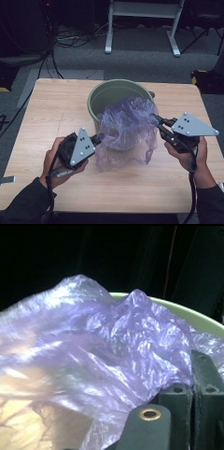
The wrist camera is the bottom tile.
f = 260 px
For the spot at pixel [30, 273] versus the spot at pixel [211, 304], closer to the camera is the spot at pixel [30, 273].
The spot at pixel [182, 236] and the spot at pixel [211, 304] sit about forty-four centimetres from each other.
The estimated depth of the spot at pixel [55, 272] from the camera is one hundred forty-one centimetres.
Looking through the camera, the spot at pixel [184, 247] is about one hundred fifty-eight centimetres away.
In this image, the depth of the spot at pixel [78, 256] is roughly one hundred forty-two centimetres.
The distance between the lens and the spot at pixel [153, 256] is one hundred fifty-five centimetres.
